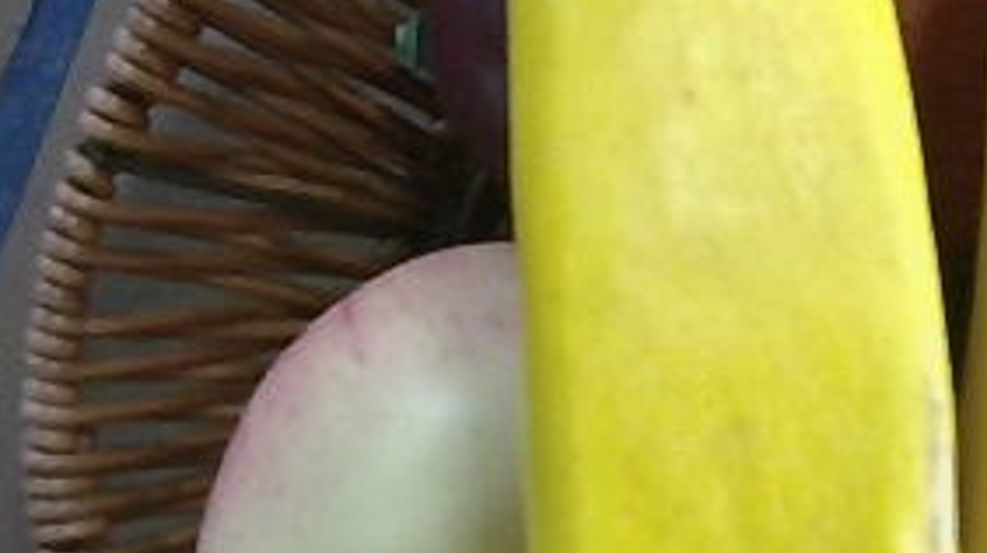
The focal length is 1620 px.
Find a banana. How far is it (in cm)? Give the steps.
Position in the image: (740, 379)
Endpoints: (527, 280), (932, 262)
Size in the image = √((932 - 527)² + (280 - 262)²) = 405 px
Physical size ≈ 3.2 cm
Distance from the camera = focal length · physical size / size in the image = 1620 · 3.2 / 405 = 12.8 cm
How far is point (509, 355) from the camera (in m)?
0.18
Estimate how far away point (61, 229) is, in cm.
20.9
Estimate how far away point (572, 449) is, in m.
0.12
